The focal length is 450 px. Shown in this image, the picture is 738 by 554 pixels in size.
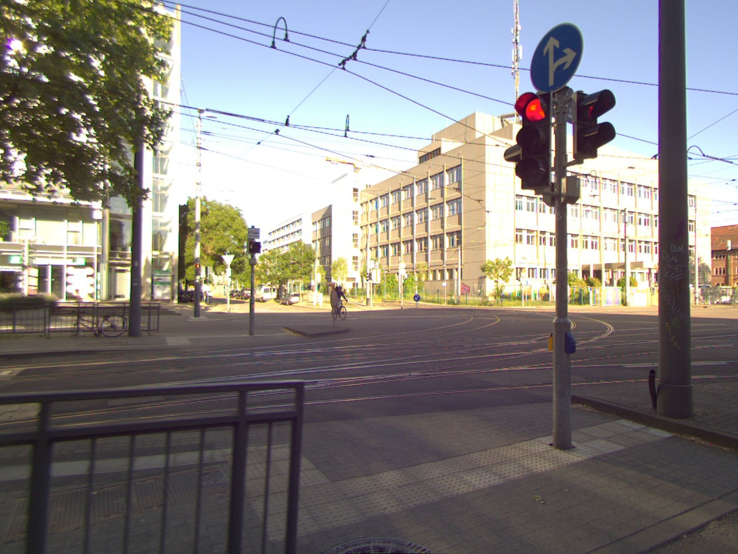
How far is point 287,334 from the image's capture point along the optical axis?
1465cm

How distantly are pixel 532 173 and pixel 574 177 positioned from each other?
1.49 ft

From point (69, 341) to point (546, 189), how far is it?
12416mm

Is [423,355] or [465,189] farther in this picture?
[465,189]

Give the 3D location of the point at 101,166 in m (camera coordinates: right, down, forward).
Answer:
(-7.30, -2.91, 13.02)

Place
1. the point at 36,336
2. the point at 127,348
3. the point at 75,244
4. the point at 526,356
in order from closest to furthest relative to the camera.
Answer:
the point at 526,356 < the point at 127,348 < the point at 36,336 < the point at 75,244

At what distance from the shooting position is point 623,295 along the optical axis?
152 ft

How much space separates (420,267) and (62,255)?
131 ft

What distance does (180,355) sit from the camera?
1010 centimetres

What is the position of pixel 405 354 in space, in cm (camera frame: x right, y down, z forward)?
(81, 162, 981)

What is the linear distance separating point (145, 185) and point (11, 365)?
21.4 ft

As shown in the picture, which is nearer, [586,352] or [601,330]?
[586,352]

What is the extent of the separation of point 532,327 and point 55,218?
113ft

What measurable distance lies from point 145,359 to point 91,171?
799 centimetres

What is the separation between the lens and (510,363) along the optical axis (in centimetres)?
867

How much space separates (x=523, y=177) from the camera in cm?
408

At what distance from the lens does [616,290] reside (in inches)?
2036

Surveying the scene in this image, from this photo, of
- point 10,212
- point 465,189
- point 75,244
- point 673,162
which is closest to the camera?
point 673,162

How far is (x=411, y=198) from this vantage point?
77.6 m

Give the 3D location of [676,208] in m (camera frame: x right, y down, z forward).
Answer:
(3.32, -0.71, 4.69)

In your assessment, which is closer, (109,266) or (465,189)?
(109,266)

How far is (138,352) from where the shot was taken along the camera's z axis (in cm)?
1066

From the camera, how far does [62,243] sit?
114 ft
